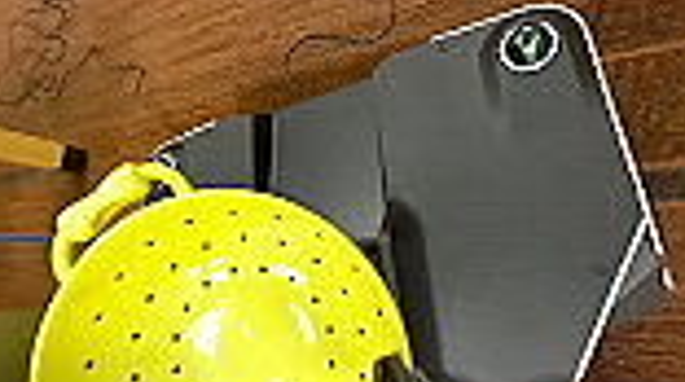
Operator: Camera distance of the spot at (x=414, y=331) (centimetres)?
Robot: 39.4 centimetres
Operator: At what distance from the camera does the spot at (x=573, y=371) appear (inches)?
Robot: 13.0 inches
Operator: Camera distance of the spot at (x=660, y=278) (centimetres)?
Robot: 37.9 centimetres
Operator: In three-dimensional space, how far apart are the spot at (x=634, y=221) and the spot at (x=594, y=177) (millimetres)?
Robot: 49 millimetres
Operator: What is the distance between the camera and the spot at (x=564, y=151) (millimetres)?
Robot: 377 millimetres
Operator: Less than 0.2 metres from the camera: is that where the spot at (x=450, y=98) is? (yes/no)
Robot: no
